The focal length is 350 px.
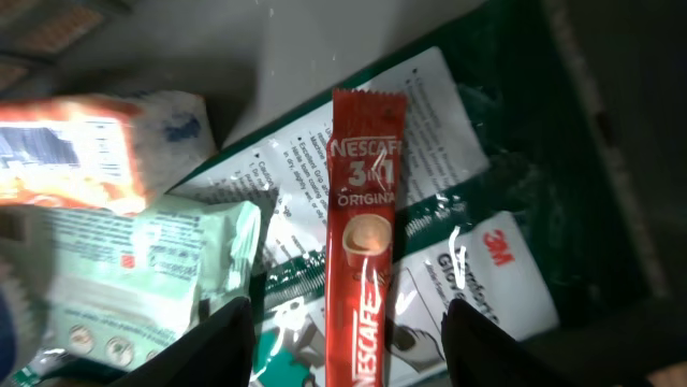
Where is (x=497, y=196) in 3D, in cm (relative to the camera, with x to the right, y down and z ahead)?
(6.0, 0.1, 13.9)

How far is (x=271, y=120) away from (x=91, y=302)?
105mm

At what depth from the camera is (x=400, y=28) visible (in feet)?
0.422

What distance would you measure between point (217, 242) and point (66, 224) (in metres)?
0.061

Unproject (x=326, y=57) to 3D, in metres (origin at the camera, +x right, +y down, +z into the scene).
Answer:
(-0.007, -0.052, 0.133)

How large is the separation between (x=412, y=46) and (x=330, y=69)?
32mm

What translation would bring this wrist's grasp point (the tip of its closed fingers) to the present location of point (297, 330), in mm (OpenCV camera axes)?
(-21, 27, 60)

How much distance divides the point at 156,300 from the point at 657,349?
0.215 m

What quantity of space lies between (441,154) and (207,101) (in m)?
0.096

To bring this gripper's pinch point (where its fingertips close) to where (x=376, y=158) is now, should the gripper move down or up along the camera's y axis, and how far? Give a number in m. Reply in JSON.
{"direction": "up", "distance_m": 0.046}

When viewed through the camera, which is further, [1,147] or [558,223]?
[558,223]

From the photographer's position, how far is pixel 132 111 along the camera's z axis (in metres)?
0.098

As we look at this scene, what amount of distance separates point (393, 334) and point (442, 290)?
0.100ft

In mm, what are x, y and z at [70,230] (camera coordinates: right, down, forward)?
(-109, 15, 136)

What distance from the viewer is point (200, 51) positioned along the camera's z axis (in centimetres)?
13.6

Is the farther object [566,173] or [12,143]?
[566,173]

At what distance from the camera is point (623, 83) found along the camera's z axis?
129mm

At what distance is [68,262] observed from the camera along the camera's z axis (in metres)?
0.140

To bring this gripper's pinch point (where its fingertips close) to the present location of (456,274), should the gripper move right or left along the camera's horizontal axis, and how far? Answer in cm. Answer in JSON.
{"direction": "right", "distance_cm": 4.7}

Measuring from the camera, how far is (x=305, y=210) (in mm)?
143

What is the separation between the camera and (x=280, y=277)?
0.494ft

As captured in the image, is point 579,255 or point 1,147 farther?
point 579,255

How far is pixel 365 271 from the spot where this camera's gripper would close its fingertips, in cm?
3.7

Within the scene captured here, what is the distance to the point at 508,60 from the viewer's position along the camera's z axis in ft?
0.421

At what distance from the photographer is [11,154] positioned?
0.098m
